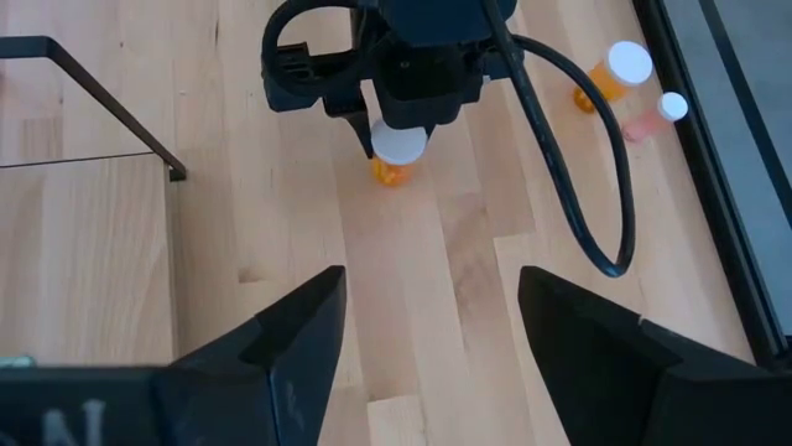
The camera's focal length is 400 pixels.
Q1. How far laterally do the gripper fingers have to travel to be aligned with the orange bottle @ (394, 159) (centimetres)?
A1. I'd say 1.3 cm to the left.

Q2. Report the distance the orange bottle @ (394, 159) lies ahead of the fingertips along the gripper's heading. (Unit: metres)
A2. 0.223 m more.

